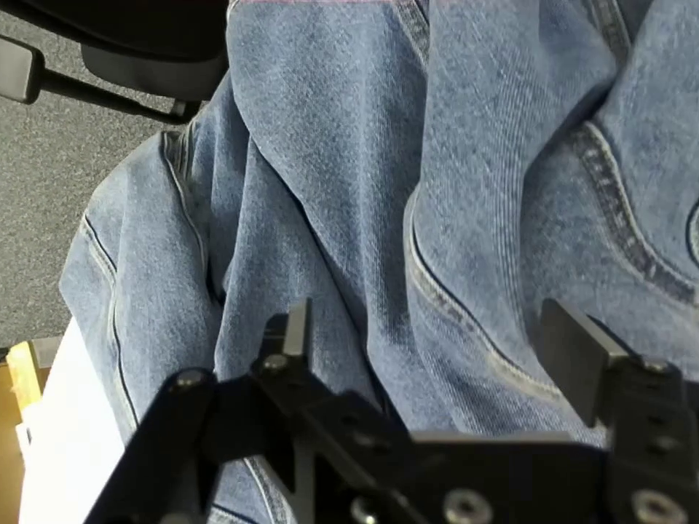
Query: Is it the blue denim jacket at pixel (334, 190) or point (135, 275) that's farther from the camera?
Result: Point (135, 275)
